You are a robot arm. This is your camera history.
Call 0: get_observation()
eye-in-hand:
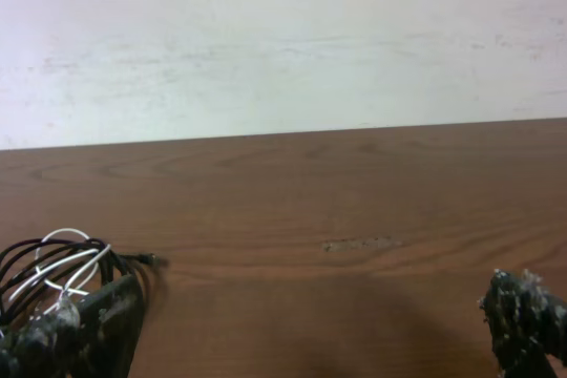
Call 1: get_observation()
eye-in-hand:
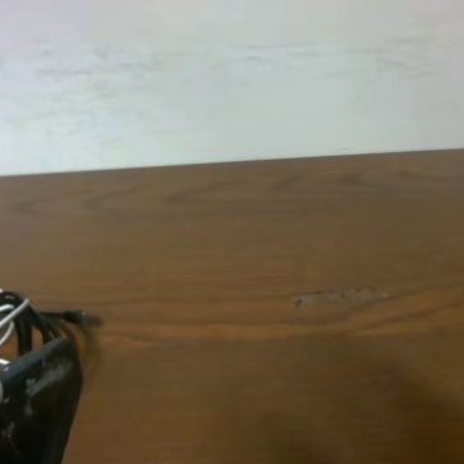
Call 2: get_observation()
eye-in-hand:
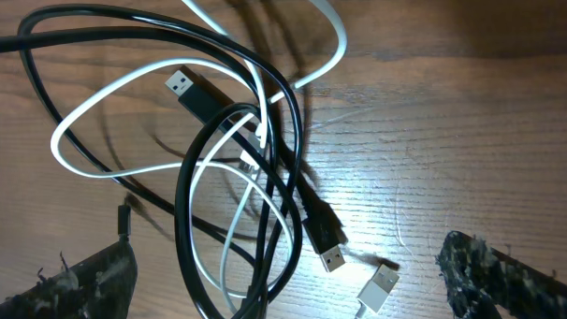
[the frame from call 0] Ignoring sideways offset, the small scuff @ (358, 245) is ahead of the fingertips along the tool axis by 22.9 cm.
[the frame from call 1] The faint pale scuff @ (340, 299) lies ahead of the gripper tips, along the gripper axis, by 22.8 cm.
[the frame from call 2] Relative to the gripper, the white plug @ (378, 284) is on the right.
